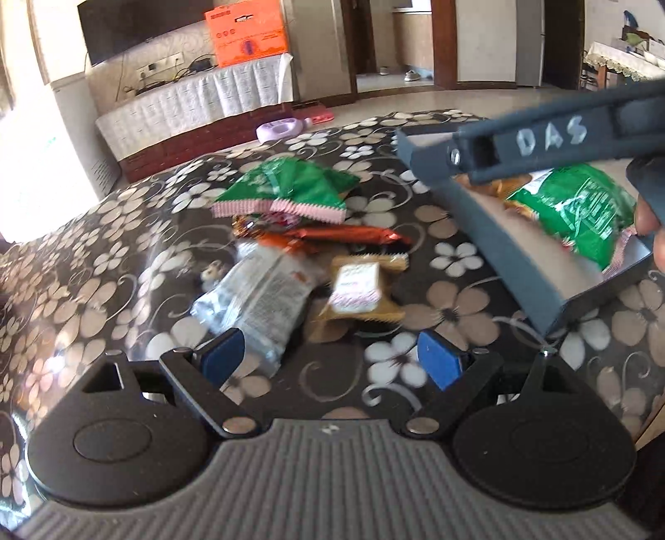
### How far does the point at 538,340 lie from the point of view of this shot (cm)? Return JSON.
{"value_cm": 18}

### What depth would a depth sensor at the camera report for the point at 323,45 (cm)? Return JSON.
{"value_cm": 177}

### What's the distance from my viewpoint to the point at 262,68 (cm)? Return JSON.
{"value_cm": 145}

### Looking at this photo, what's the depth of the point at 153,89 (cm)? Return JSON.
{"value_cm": 147}

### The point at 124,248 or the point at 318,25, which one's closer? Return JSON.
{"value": "point at 124,248"}

